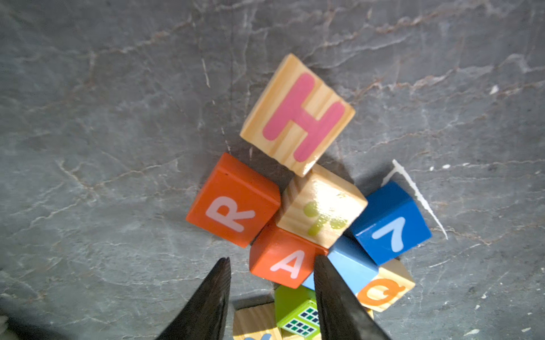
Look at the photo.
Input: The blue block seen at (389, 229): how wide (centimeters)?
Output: approx. 2.9cm
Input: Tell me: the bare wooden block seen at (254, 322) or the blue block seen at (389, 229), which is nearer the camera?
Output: the blue block
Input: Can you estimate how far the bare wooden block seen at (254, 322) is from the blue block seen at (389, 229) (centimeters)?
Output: approx. 10.0cm
